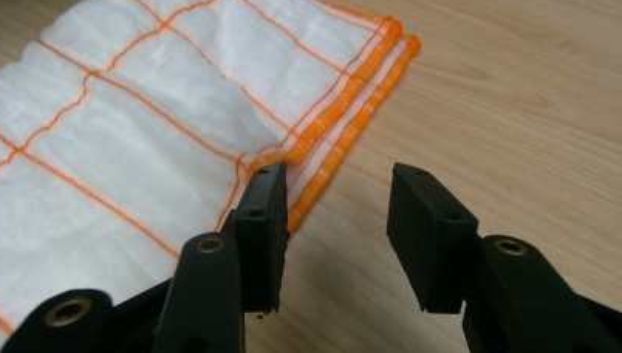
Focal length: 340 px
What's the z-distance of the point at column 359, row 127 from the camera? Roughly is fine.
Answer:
16cm
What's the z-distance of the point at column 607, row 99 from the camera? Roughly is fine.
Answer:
19cm
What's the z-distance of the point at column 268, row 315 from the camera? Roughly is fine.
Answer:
12cm
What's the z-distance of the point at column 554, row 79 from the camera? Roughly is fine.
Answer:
19cm
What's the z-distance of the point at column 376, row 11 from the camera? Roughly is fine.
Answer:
21cm
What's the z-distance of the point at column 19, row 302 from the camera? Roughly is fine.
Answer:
9cm
